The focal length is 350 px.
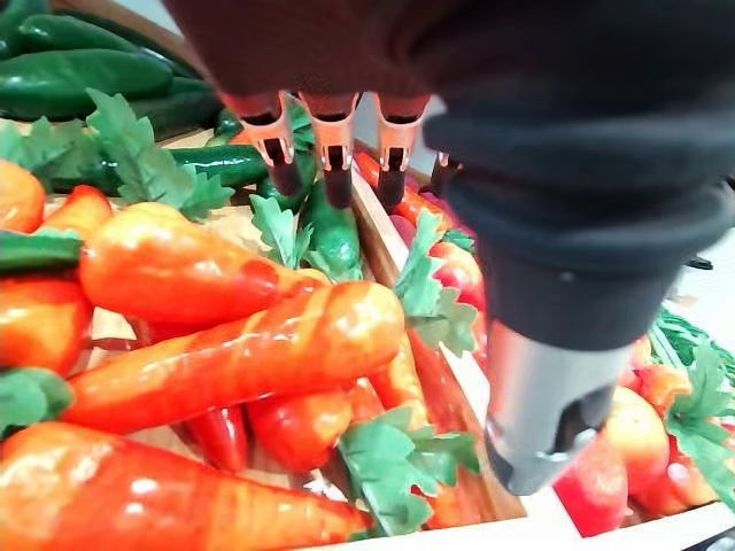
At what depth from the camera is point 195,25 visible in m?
0.069

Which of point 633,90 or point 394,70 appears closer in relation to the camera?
point 633,90

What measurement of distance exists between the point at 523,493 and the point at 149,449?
10.7 cm

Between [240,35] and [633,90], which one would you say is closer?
[633,90]

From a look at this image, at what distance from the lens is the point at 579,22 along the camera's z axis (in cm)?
4.1

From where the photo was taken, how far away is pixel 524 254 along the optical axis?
59mm

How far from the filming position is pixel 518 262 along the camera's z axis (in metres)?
0.061

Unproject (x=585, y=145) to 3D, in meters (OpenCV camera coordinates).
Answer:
(0.028, -0.019, 0.047)

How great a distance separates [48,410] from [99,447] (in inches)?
0.82

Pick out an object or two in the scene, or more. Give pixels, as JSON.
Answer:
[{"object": "carrots", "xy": [240, 355]}]

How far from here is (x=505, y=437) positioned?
0.276 ft

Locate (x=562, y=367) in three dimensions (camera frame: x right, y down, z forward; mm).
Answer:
(36, 16, 69)

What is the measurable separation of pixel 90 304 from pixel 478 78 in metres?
0.141

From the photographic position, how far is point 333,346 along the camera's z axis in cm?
11.8

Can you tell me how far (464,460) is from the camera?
0.141 meters

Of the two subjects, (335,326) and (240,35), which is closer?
(240,35)

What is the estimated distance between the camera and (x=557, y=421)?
0.248 feet
